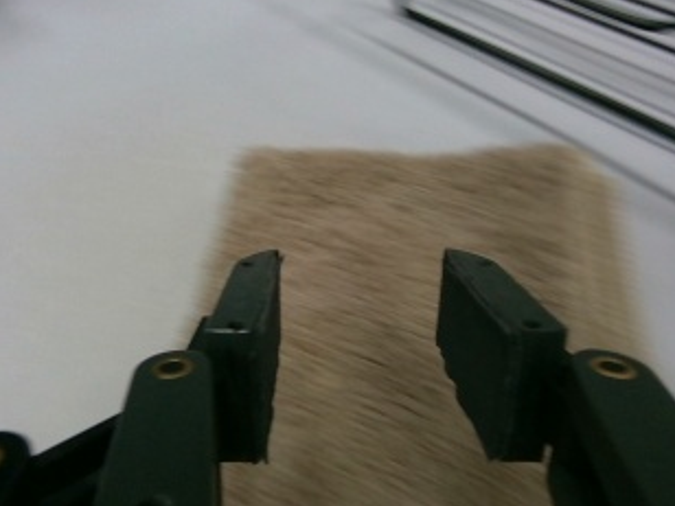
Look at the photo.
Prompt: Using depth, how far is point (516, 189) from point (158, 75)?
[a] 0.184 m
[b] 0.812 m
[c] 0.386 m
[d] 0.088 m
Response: [a] 0.184 m

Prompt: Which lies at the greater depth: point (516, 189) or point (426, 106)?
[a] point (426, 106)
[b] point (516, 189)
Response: [a] point (426, 106)

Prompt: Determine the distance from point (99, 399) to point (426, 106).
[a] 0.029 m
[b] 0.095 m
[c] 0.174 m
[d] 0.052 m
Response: [c] 0.174 m

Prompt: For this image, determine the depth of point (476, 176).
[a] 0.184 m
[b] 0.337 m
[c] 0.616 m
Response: [a] 0.184 m

